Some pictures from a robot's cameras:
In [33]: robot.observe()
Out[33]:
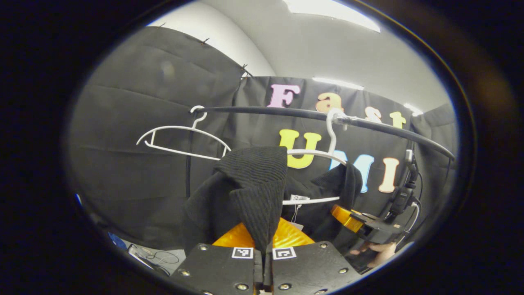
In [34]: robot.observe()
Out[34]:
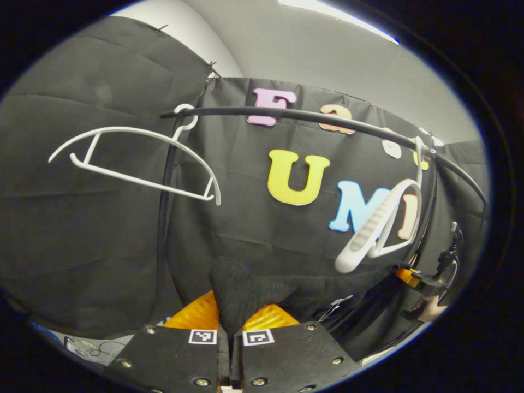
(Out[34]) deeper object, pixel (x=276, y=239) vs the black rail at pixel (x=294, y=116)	Pixel (x=276, y=239).
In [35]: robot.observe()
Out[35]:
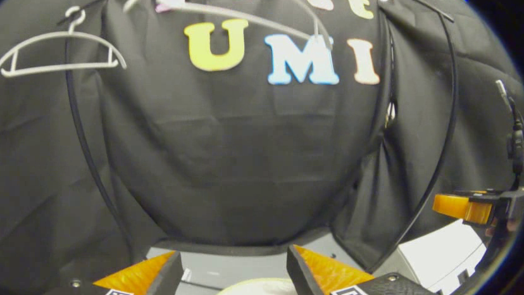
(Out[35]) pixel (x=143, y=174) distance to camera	1.009m.
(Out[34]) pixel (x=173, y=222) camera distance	1.061m.
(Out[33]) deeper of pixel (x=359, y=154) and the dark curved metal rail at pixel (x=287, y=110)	Pixel (x=359, y=154).
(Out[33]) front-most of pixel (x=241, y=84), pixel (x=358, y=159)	Pixel (x=358, y=159).
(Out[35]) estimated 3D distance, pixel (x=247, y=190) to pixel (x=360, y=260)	0.912m.
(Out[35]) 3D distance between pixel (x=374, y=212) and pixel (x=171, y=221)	1.317m.
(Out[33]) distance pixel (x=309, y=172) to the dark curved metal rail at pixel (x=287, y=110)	0.805m.
